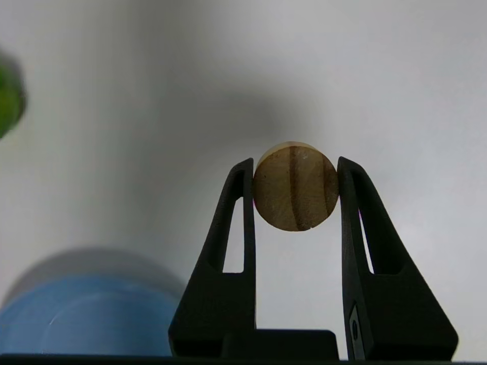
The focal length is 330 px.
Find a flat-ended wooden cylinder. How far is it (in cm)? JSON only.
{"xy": [295, 186], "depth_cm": 12.3}
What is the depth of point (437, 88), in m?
0.219
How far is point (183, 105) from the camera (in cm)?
23.3
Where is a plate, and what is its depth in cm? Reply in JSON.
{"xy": [84, 315], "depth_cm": 25.4}
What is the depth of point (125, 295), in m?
0.248
